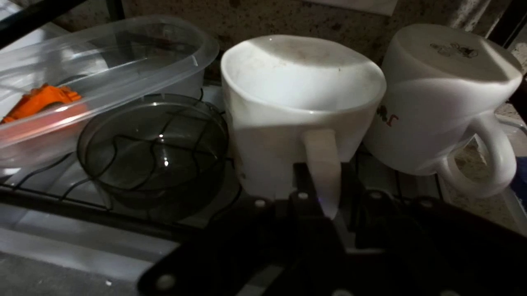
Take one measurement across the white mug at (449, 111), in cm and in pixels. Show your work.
Actual size ≈ 12.1 cm
Opposite edges: (435, 172), (469, 33)
Size in the image = √((469 - 435)² + (172 - 33)²) = 143 px
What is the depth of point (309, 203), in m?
0.121
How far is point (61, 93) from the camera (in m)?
0.304
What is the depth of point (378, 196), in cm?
12.8
